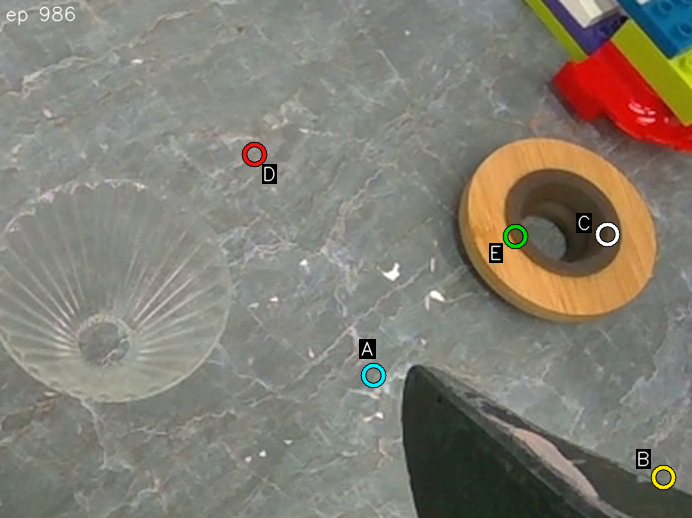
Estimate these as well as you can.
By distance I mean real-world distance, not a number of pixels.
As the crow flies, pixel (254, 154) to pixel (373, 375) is 13.2 cm.
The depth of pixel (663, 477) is 45.6 cm.
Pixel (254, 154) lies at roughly 46.3 cm from the camera.
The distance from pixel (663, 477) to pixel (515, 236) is 13.6 cm.
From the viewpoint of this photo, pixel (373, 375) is 43.1 cm away.
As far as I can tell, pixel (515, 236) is 45.8 cm from the camera.
